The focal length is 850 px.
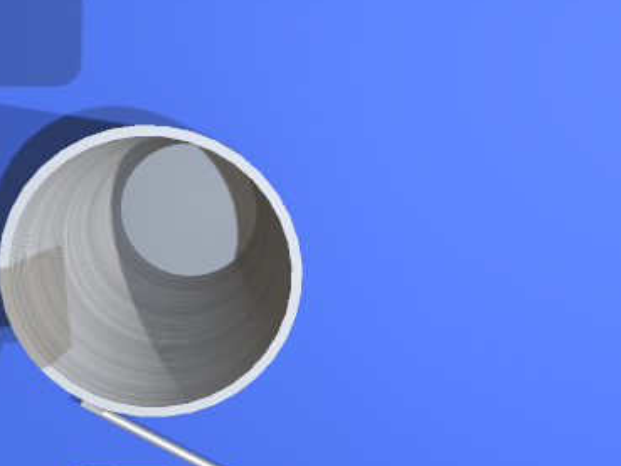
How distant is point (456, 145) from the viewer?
1.136 feet

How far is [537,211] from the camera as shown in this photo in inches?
13.91

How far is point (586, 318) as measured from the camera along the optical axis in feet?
1.195

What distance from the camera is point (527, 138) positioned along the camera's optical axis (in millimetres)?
347

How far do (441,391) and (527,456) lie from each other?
5.0 centimetres

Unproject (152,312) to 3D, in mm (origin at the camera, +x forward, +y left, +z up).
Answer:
(313, 58, -29)

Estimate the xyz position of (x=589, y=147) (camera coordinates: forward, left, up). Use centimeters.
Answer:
(34.8, -11.6, 3.6)

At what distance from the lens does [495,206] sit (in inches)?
13.87

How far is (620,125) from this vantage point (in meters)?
0.347

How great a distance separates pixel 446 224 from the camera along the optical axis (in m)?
0.353

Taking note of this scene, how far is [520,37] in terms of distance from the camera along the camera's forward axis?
338 millimetres

